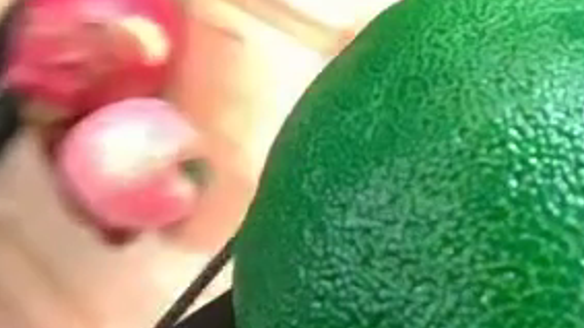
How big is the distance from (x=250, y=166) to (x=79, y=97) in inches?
4.05

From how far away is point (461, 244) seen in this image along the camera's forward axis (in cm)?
6.0

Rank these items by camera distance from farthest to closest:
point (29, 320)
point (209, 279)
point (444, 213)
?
point (29, 320) > point (209, 279) > point (444, 213)

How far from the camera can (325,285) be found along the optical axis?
0.067m

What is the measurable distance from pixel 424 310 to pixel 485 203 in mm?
11

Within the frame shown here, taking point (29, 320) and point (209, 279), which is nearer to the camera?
point (209, 279)

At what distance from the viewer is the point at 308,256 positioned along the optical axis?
69mm

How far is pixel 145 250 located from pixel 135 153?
0.249ft

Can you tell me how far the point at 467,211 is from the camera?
0.060 meters

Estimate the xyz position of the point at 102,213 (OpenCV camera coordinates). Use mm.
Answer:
(-104, 28, 406)

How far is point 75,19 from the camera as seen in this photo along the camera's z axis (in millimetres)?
404

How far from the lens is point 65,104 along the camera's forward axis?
41.7 centimetres

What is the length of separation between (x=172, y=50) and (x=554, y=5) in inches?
15.65

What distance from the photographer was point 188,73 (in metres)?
0.465

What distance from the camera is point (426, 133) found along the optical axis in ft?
0.212

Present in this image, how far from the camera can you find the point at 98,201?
1.303 feet

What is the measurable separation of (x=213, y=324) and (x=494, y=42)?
0.045 metres

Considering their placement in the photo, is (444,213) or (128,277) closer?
(444,213)

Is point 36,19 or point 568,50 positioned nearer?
point 568,50

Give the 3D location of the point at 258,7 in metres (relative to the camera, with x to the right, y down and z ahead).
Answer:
(-0.020, -0.104, 0.456)

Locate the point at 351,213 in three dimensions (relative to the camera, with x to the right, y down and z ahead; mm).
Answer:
(6, 5, 66)

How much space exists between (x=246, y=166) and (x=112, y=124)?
0.079 m

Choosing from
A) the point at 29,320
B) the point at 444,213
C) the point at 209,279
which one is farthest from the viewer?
the point at 29,320
